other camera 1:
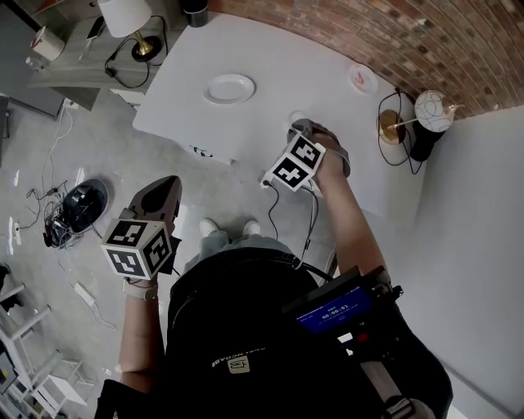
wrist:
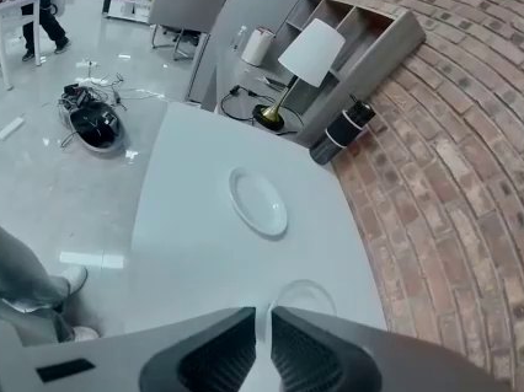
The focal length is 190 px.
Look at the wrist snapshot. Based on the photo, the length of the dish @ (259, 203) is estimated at 177 millimeters.
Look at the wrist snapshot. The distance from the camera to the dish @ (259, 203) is 402 millimeters.
